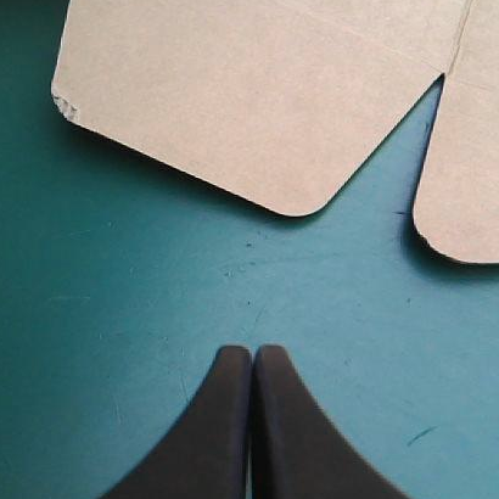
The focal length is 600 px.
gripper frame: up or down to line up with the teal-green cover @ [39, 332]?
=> Down
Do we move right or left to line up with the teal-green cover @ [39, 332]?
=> Left
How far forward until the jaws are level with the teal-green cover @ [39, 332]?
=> 0.100 m
